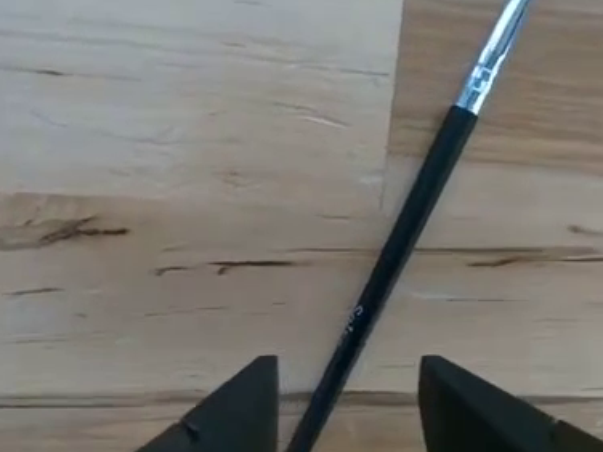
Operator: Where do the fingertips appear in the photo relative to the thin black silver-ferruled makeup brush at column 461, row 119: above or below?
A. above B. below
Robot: B
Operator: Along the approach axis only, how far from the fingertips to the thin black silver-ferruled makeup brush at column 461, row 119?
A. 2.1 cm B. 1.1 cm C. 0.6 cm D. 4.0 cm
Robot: A
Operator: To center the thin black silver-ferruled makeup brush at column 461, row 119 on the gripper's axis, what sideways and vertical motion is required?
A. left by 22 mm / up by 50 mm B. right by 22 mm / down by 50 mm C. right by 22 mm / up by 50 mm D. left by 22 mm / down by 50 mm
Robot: C
